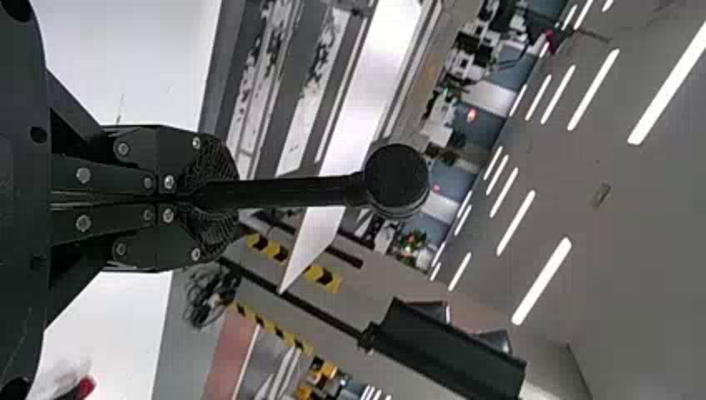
| the spot at <428, 339> range from camera | 5.9 feet. |
| depth of the spot at <566, 265> | 12.3 feet. |
| the spot at <382, 295> distance to camera | 8.9 feet. |
| range the spot at <566, 265> to the spot at <435, 69> | 15.4 feet. |
| viewer distance to the spot at <383, 34> | 3.9 feet. |
| camera depth of the spot at <140, 64> | 1.4 feet. |
| depth of the spot at <435, 69> | 23.3 feet. |
| the spot at <390, 37> observed depth | 4.2 feet. |
